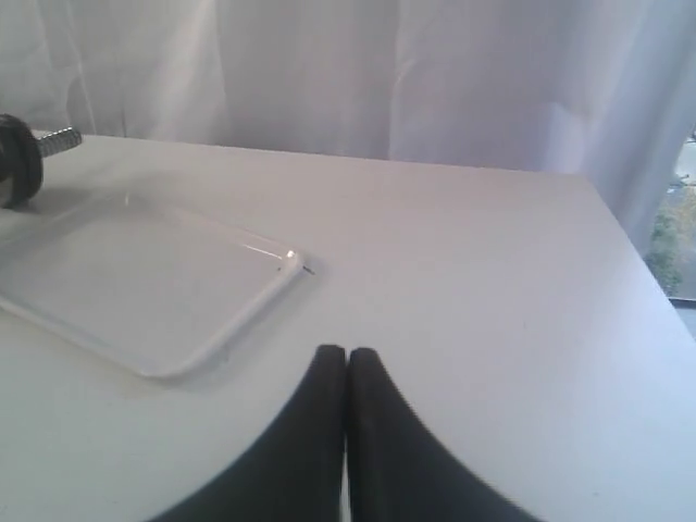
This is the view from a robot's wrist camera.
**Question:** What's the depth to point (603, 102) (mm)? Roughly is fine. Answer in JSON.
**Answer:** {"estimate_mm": 686}

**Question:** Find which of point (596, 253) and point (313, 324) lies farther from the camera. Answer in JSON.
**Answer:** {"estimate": "point (596, 253)"}

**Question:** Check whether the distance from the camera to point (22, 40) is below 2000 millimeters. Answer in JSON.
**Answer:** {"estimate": true}

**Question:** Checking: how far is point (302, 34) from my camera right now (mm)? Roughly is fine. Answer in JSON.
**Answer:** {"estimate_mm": 714}

